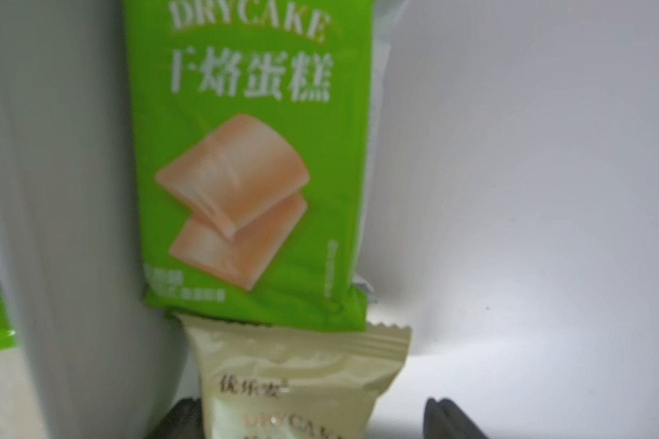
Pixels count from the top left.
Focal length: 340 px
(1) Compute the depth of the cream packet at (291, 424) in camera coordinates. Use centimeters. Just the number.
Solution: 7
